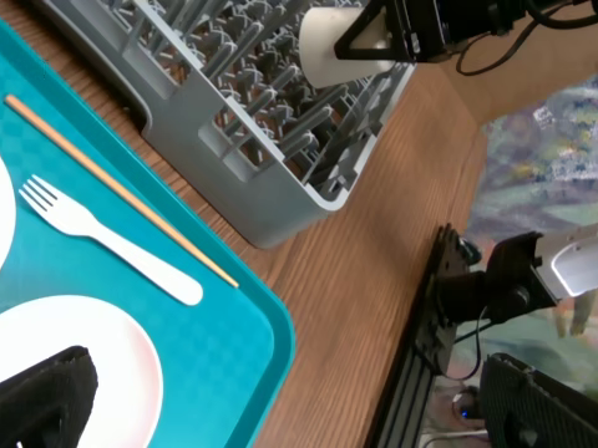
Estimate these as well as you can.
A hand reaching in from which edge of the photo is more likely to knock the grey dish rack at [165, 62], left or right? left
Could the gripper sweep through the whole left half of the photo and hit the part of the grey dish rack at [165, 62]? yes
